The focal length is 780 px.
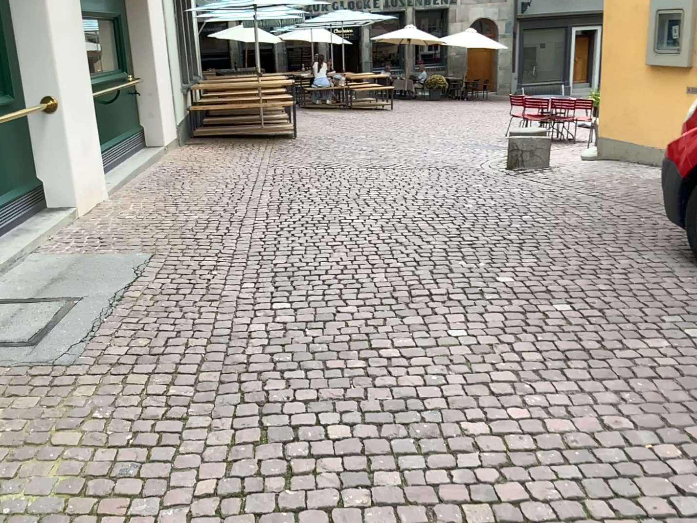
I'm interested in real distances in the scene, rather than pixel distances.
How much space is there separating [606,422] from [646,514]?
595 millimetres

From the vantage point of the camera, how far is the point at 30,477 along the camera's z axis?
2.69 metres

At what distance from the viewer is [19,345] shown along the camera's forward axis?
3837 mm

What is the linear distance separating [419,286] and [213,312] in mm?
1233

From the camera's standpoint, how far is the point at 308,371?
140 inches

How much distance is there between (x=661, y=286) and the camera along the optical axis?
4.62 meters

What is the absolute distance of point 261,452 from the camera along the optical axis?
2.87 meters

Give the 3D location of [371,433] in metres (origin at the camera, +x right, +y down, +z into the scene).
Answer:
(0.09, 0.66, 2.98)

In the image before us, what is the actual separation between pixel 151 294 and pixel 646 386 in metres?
2.76

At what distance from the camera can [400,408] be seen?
3188mm

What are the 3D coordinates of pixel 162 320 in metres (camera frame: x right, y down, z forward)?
(-1.02, 0.32, 4.21)

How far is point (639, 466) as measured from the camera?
273cm

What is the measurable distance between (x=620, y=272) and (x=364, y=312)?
171 centimetres

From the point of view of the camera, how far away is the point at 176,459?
2.82 meters

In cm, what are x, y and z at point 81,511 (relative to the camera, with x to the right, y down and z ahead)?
(-88, 82, 251)

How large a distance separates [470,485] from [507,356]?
3.70 ft

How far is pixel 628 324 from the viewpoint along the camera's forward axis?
13.3 feet
